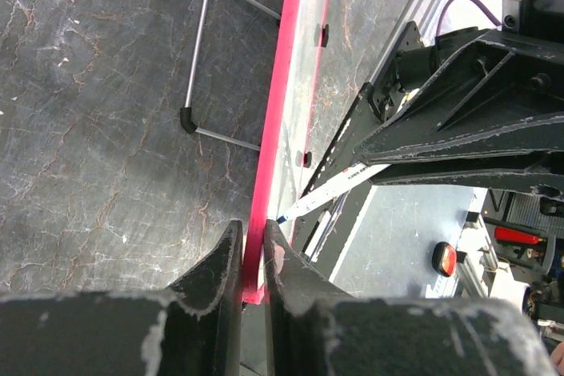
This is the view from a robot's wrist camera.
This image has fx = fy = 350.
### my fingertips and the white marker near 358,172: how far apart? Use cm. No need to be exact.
7

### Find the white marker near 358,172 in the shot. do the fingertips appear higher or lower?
lower

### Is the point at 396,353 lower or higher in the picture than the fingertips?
lower

